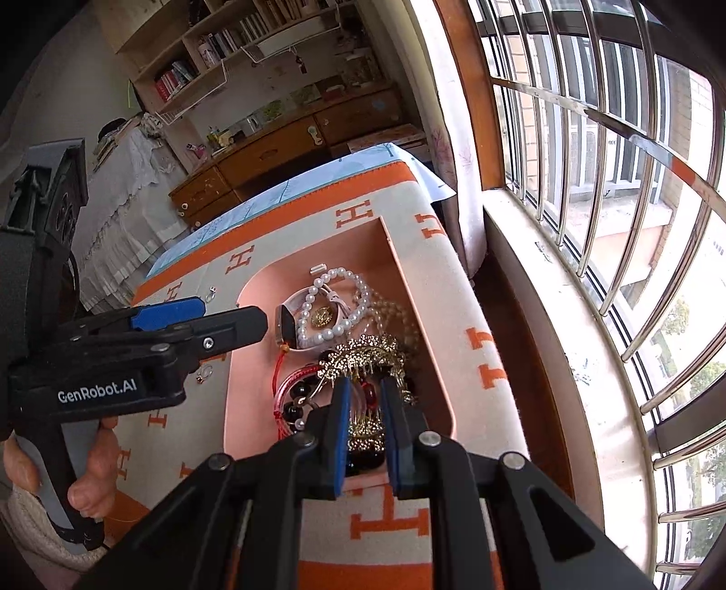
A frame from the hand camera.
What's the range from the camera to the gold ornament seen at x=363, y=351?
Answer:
Maybe 6.8 inches.
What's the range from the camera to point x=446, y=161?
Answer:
Maybe 24.9 inches.
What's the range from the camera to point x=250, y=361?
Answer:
Maybe 7.6 inches.
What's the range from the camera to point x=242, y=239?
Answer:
Maybe 16.0 inches.
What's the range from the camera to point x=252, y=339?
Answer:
Maybe 5.2 inches.
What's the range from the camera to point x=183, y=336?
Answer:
Maybe 3.7 inches.
